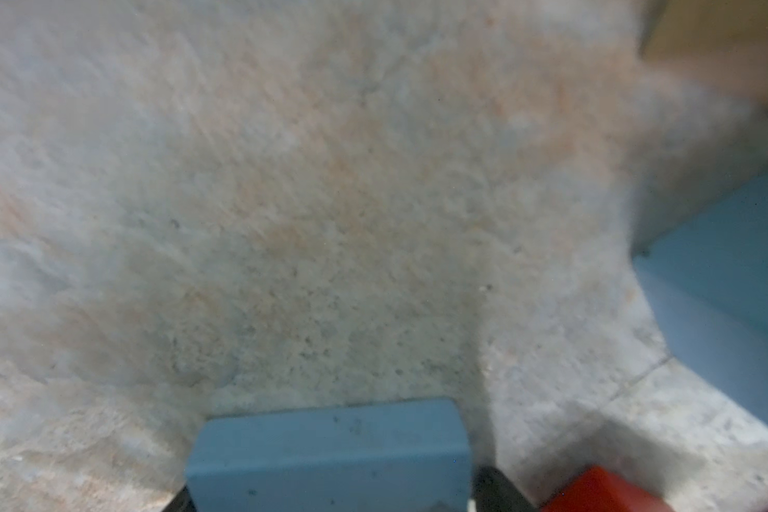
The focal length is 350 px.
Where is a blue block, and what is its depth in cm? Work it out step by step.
Location: (319, 478)
Opposite edges: (189, 491), (471, 466)
Apparent size = sqrt((471 - 189)^2 + (491 - 466)^2) = 283 px
Physical size ≈ 6.0 cm
Depth = focal length * physical size / apparent size = 350 * 6.0 / 283 = 7.4 cm
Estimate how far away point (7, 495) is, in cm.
9.9
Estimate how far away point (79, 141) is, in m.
0.06
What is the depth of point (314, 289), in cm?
7.3
